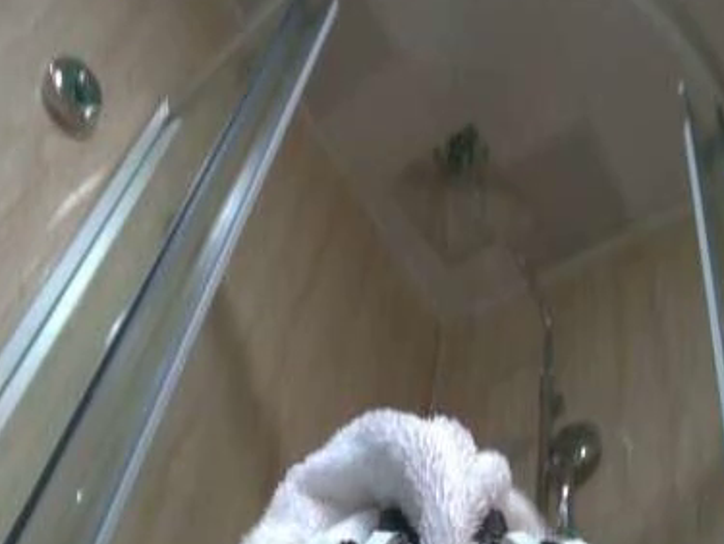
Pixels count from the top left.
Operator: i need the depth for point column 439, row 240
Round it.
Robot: roughly 64 in
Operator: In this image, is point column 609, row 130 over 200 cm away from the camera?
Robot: no
